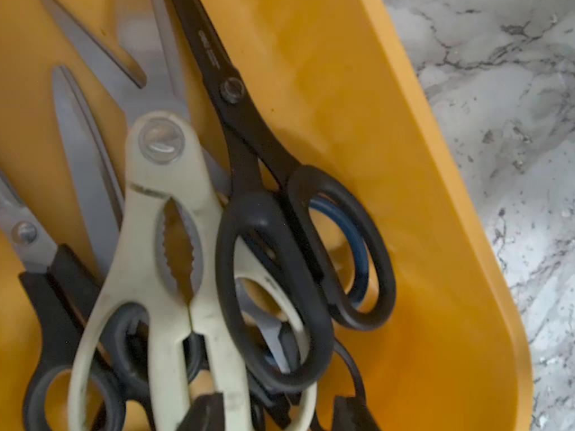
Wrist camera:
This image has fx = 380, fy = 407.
> fingertips to the scissors, full move in tool frame pls
Give it in cm. Just the number. Use signs: + is left and down and forward.
[7.2, -4.1, 7.1]
> What lateral offset do the fingertips have to make up to be aligned with the cream shears? Give it in cm. Just the number. Positive means left.
3.5
> which way in the cam pic up or down so the jaws face the cream shears
up
> Find: distance between gripper tips and the box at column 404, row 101. Give it in cm. Just the number.
8.4
> How far should the end effector advance along its axis to be level with the cream shears? Give it in cm. Just the number.
4.4
